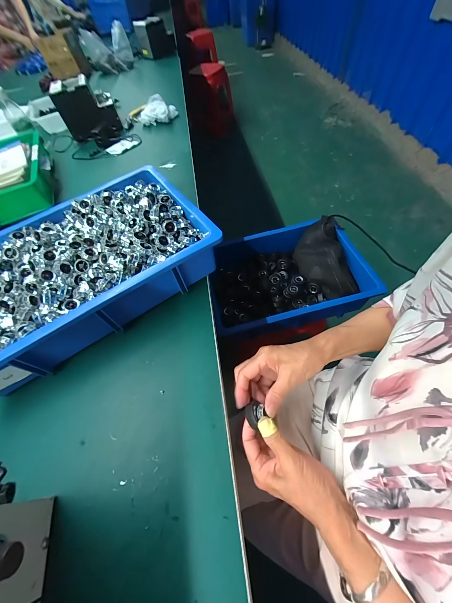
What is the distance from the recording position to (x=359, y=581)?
9.68 inches

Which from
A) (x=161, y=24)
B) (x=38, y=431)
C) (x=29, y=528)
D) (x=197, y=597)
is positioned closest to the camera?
(x=197, y=597)

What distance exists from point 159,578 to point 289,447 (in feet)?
0.62

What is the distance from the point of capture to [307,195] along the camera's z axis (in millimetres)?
1539

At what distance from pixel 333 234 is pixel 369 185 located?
1.34 metres

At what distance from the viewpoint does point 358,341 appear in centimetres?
37.9

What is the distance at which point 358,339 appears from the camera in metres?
0.38

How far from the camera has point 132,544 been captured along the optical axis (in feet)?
0.88

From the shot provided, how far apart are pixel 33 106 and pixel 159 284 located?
113.3 centimetres

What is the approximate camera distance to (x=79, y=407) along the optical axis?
14.15 inches

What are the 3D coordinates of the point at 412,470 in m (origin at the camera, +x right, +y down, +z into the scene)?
(0.172, 0.156, 0.222)

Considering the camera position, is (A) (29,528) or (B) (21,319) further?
(B) (21,319)

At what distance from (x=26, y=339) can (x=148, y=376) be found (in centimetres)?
17.0

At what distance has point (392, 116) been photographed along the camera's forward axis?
75.64 inches

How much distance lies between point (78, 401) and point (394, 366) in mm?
431

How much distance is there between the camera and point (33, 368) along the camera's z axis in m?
0.35

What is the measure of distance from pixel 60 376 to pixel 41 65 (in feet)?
6.46

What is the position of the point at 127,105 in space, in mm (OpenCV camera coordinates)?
(-508, -1017, 1250)

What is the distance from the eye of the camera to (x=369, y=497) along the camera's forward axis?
0.26 metres

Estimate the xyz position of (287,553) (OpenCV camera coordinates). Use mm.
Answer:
(94, 386, 370)

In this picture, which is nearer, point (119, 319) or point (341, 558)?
point (341, 558)

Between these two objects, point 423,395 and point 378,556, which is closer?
point 423,395

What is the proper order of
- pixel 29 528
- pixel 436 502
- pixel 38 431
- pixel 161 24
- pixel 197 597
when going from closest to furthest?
pixel 436 502
pixel 197 597
pixel 29 528
pixel 38 431
pixel 161 24
